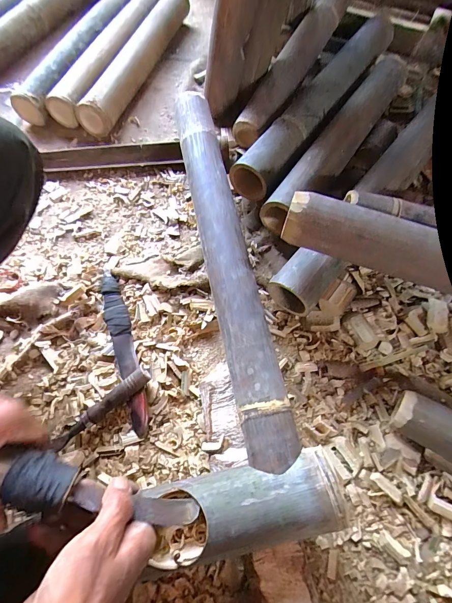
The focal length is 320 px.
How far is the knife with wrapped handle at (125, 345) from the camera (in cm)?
51.0
